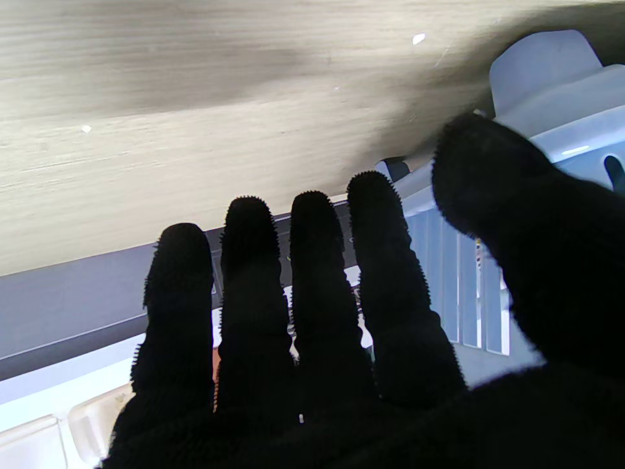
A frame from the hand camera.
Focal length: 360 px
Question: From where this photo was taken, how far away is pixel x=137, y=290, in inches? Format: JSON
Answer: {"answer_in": 20.8}

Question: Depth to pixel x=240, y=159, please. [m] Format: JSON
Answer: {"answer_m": 0.248}

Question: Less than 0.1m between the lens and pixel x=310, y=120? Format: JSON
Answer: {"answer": false}

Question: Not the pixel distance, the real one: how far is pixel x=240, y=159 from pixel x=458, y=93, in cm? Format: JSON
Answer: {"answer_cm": 15.6}

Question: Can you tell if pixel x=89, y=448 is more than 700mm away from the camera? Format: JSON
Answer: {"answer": false}

